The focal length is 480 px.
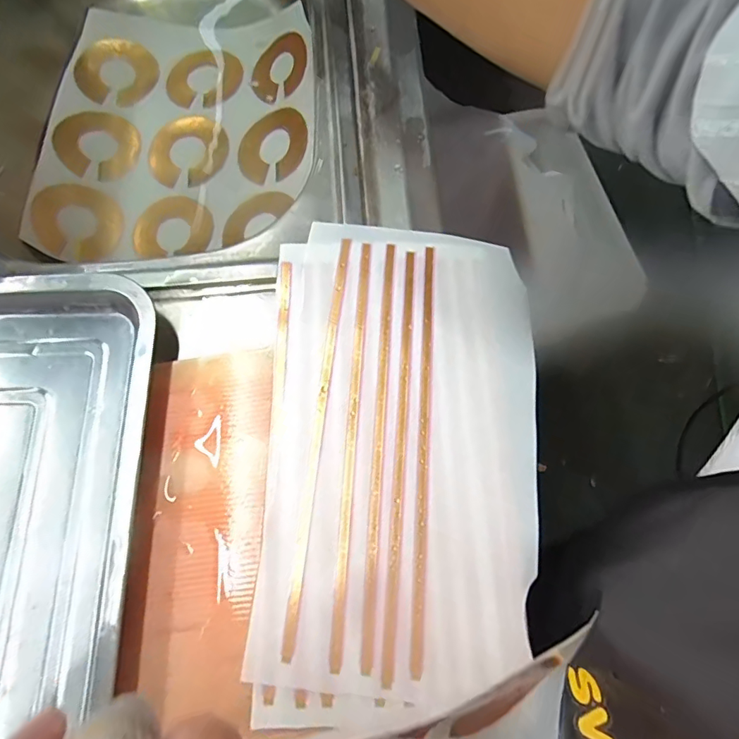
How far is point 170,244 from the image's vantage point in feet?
1.526

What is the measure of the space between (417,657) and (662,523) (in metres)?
0.142

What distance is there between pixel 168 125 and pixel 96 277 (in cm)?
27.1

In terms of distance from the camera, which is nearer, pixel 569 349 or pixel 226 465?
pixel 226 465

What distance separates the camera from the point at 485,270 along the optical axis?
335 millimetres

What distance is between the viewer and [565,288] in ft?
3.170

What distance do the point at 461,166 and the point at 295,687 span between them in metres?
0.835

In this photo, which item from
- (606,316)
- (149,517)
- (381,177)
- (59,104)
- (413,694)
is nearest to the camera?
(413,694)

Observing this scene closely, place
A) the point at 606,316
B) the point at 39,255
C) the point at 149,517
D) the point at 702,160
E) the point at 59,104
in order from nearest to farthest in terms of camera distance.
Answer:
the point at 702,160 < the point at 149,517 < the point at 39,255 < the point at 59,104 < the point at 606,316

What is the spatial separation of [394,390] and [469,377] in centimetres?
4.9

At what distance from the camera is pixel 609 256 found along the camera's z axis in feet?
2.973

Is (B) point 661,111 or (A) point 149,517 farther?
(A) point 149,517

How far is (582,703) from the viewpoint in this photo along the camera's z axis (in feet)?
0.735

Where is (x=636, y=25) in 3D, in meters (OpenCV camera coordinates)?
(0.131, -0.169, 0.237)

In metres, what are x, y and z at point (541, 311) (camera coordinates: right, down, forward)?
(0.360, -0.122, 1.007)

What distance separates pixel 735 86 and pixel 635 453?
3.323ft

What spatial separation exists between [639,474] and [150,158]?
108.7 cm

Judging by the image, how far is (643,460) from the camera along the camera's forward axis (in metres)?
1.057

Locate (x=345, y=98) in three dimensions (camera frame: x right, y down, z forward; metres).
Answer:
(-0.019, -0.215, 0.380)

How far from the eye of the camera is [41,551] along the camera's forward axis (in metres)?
0.285

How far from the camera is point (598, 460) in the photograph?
1.065 meters

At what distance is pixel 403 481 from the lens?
0.934ft

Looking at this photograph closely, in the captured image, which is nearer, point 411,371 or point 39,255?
point 411,371
